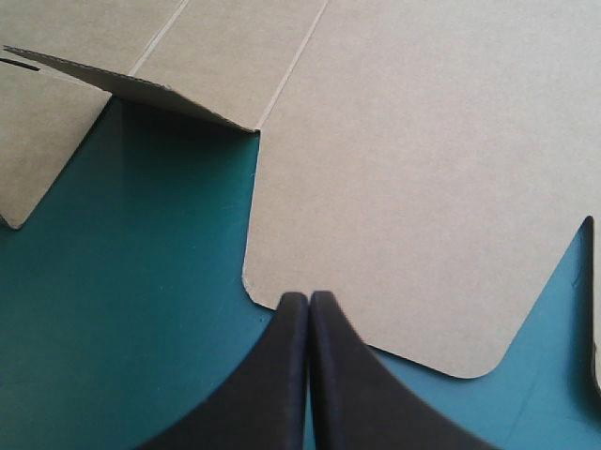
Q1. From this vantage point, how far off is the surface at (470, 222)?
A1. 24.4 cm

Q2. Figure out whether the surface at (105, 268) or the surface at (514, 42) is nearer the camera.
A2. the surface at (105, 268)

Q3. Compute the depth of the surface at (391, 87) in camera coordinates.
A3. 29.0 cm

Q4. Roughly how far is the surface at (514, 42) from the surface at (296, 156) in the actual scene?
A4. 16.6 cm

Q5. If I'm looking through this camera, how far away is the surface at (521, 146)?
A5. 26.5 cm

